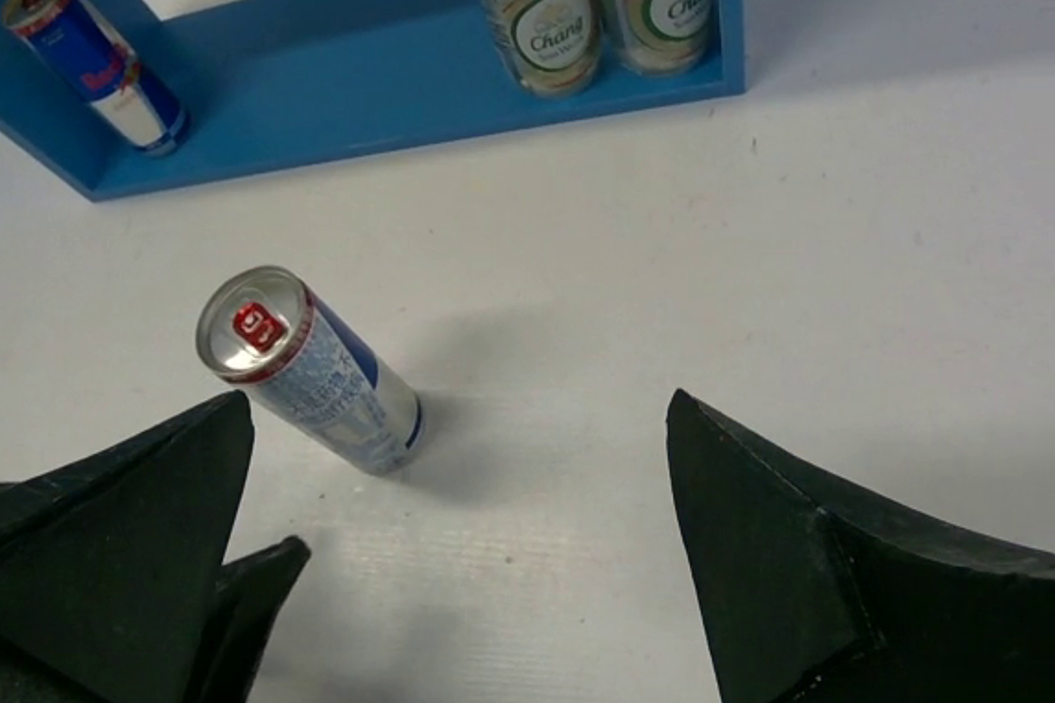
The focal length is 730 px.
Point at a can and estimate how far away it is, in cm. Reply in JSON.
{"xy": [272, 338], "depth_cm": 29.1}
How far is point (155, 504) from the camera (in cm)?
10.8
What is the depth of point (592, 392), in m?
0.380
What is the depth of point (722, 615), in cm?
11.4
